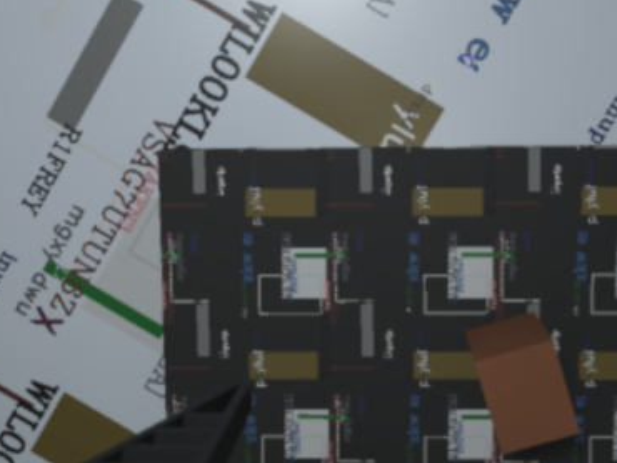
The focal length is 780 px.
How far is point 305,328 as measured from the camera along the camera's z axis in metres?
0.310

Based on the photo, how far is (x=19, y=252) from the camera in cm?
33.2

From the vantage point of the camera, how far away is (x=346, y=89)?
12.06 inches

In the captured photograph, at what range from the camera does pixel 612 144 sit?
0.976 ft

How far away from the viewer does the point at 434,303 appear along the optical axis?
303mm

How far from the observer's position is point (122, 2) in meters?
0.311

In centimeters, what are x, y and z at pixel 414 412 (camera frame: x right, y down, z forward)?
(4.2, 7.1, 31.0)

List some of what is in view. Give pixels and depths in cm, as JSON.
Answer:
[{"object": "block", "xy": [522, 382], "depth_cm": 26.6}, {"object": "book", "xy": [392, 372], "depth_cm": 30.9}]

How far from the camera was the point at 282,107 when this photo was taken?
1.018ft

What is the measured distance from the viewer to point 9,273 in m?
0.334

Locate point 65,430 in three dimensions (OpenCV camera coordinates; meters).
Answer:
(-0.100, 0.082, 0.342)

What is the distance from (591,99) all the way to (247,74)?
137mm
